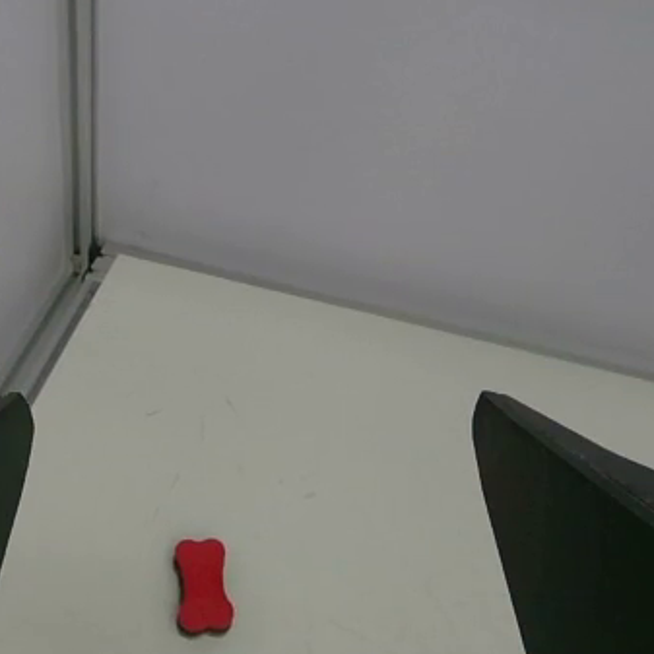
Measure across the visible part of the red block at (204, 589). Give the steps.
Physical span ≈ 6.8 cm
Endpoints: (202, 539), (206, 630)
Apparent span = sqrt((206 - 202)^2 + (630 - 539)^2) = 91 px
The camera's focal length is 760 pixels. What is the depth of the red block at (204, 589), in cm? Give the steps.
Distance from the camera = focal length * physical span / apparent span = 760 * 6.8 / 91 = 56.8 cm
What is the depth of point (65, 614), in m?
0.543
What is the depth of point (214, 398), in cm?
71.2
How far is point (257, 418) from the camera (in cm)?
70.0
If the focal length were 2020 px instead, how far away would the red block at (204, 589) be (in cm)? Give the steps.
Distance from the camera = focal length * physical span / apparent span = 2020 * 6.8 / 91 = 150.9 cm
